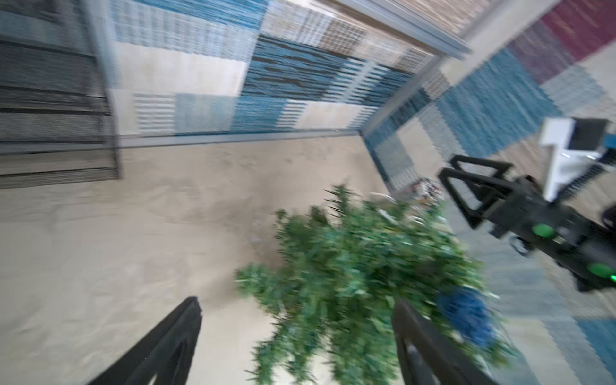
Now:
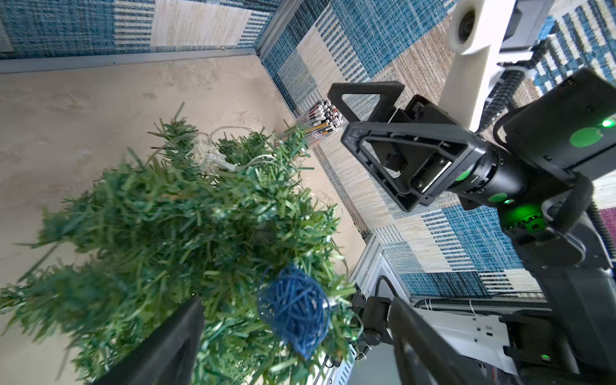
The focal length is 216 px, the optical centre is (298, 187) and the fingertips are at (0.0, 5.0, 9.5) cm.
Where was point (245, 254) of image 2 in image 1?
[409, 279]
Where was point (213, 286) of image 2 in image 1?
[392, 292]
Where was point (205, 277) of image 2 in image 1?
[385, 285]
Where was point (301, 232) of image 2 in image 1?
[463, 267]
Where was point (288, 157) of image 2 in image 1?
[429, 220]
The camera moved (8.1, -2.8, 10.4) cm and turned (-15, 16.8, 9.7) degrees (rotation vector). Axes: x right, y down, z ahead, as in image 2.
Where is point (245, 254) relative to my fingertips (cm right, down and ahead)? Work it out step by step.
Same point in image 1: (409, 279)
Lens distortion: small
Corrected for the turn = (409, 279) rotated by (15, -16.8, -9.7) degrees = (341, 200)
Shift in x = 341 - 245 = 96 px
Pixels from centre = 341 - 298 = 43 px
Depth = (focal length * move right - pixels from centre * move ahead) / shift = (216 * 8.1 - 43 * 10.4) / 96 = (1749.6 - 447.2) / 96 = 1302.4 / 96 = 13.6 cm
Right of the camera ~ -3.3 cm
Down from the camera ~ 4.0 cm
From the fingertips = (right, down, depth) - fingertips = (-3.3, 4.0, 13.6) - (0.0, 5.0, 9.5) = (-3.3, -1.0, 4.1) cm
Between the fingers? no
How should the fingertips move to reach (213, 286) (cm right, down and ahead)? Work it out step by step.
Same point in image 1: (392, 292)
Lens distortion: small
Corrected for the turn = (392, 292) rotated by (15, -16.8, -9.7) degrees = (329, 214)
Shift in x = 329 - 213 = 116 px
Pixels from centre = 329 - 298 = 31 px
Depth = (focal length * move right - pixels from centre * move ahead) / shift = (216 * 8.1 - 31 * 10.4) / 116 = (1749.6 - 322.4) / 116 = 1427.2 / 116 = 12.3 cm
Right of the camera ~ -4.8 cm
Down from the camera ~ 5.3 cm
From the fingertips = (right, down, depth) - fingertips = (-4.8, 5.3, 12.3) - (0.0, 5.0, 9.5) = (-4.8, 0.3, 2.8) cm
Between the fingers? no
